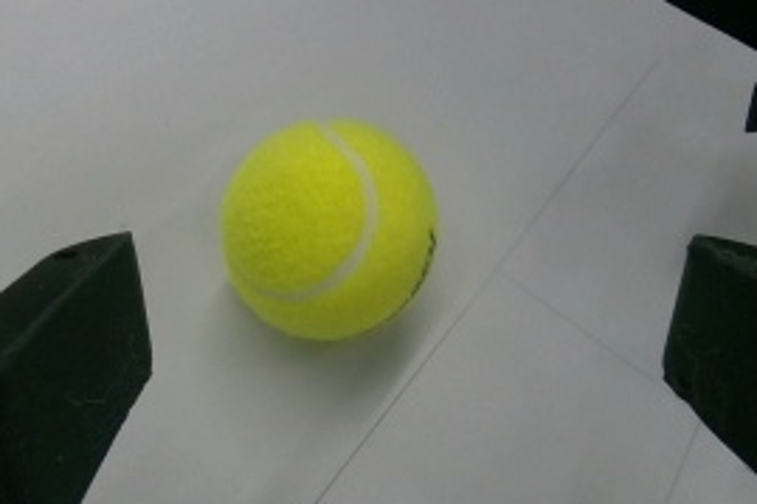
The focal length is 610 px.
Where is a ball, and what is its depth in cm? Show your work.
Location: (330, 226)
Edge pixels: (330, 122), (330, 339)
Apparent size = 339 - 122 = 217 px
Physical size ≈ 6.1 cm
Distance = focal length × physical size / apparent size = 610 × 6.1 / 217 = 17.1 cm
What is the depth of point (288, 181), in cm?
16.0
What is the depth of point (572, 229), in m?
0.258
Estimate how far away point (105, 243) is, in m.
0.090
